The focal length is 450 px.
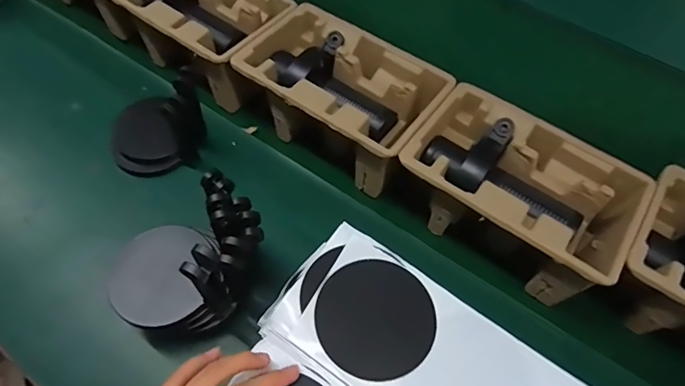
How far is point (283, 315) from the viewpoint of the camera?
0.36 m

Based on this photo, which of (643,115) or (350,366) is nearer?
(350,366)

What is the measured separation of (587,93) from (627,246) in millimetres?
377

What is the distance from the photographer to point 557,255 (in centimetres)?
41.2

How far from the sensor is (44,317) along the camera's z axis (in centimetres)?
51.3

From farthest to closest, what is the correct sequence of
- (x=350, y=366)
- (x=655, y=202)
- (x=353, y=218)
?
(x=353, y=218), (x=655, y=202), (x=350, y=366)

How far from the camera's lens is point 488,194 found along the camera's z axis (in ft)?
1.46

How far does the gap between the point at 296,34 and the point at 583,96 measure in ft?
1.52

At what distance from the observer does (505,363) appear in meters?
0.34

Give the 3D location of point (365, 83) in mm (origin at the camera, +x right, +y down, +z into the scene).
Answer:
(28, -132, 547)

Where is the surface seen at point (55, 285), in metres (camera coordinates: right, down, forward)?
(-0.337, 0.108, 0.525)

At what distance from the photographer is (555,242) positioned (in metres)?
0.42

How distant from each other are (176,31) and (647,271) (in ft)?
1.81

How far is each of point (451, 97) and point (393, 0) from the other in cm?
56.2

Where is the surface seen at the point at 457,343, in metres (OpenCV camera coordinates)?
(0.089, 0.116, 0.354)

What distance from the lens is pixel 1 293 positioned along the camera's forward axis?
1.619ft

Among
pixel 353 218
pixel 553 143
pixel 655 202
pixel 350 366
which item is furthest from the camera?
pixel 353 218

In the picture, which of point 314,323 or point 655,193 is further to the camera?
point 655,193

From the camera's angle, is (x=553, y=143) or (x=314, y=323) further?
(x=553, y=143)

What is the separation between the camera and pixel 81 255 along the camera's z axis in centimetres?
54.0

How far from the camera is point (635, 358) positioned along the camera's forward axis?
0.52 m

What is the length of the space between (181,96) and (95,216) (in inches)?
7.90

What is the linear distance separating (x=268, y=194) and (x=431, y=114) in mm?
229
